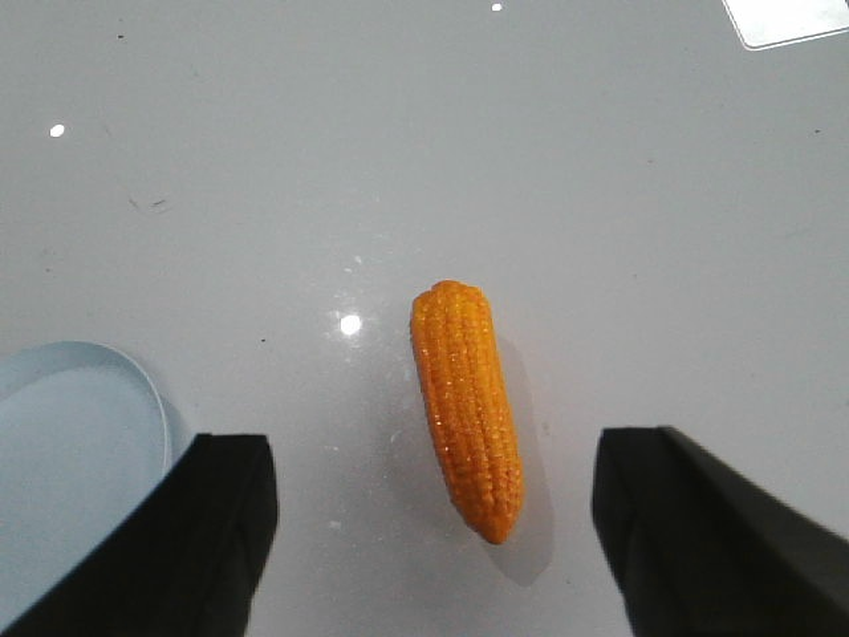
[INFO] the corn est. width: 1.6 in
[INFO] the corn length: 5.4 in
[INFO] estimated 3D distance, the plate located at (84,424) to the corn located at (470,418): 9.9 in
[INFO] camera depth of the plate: 16.1 in
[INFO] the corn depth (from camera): 12.4 in
